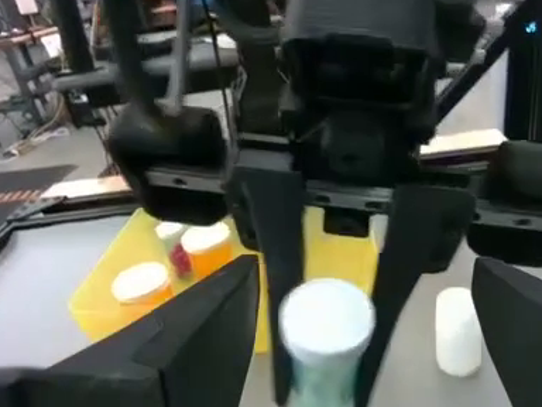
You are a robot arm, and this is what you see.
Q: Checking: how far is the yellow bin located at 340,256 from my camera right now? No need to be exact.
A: 48 cm
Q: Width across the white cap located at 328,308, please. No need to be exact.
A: 3 cm
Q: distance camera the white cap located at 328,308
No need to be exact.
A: 13 cm
